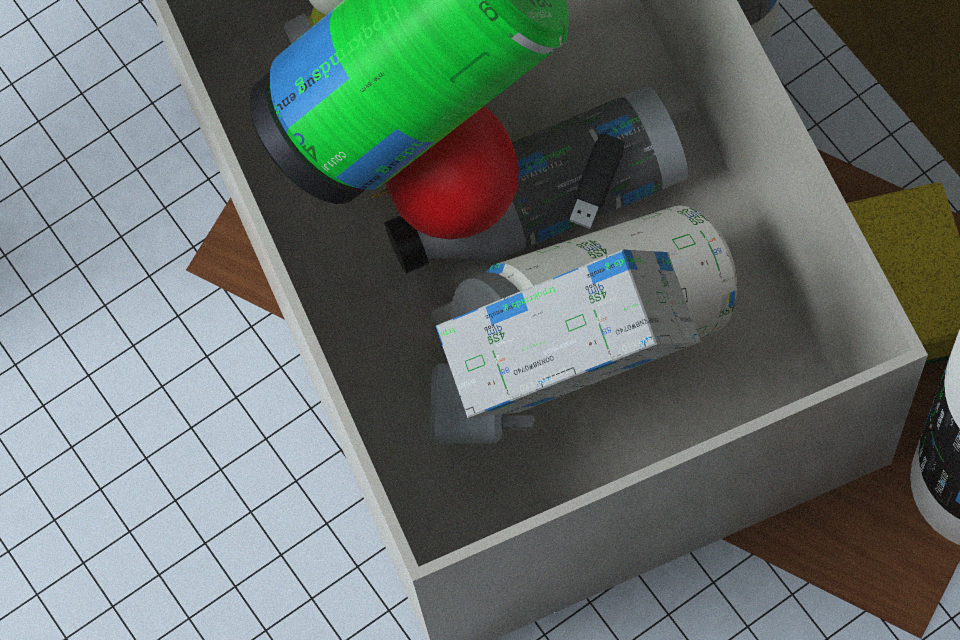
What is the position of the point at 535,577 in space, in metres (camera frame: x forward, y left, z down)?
(1.248, -0.027, 0.125)

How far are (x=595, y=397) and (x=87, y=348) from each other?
0.28 meters

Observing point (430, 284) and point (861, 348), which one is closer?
point (861, 348)

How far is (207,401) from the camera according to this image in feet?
4.53

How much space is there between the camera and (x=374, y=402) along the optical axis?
4.496 feet

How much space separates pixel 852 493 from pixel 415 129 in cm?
31.2

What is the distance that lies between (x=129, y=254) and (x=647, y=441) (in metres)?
0.30

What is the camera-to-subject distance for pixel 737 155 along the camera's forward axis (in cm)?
137.1

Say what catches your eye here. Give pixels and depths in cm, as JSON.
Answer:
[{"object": "bottle", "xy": [559, 179], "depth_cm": 135.3}, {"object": "jar", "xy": [392, 84], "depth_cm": 120.8}]

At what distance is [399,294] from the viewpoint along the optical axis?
1391 mm

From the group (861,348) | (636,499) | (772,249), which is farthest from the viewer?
(772,249)

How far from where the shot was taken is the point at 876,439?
4.228 feet

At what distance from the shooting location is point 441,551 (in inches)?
52.75

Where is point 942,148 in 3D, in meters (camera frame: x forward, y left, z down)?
(2.099, -0.378, -0.140)

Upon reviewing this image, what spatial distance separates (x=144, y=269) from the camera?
140.8cm

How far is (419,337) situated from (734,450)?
24.6cm

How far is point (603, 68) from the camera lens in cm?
143.2

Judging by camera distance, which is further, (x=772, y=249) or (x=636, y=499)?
(x=772, y=249)
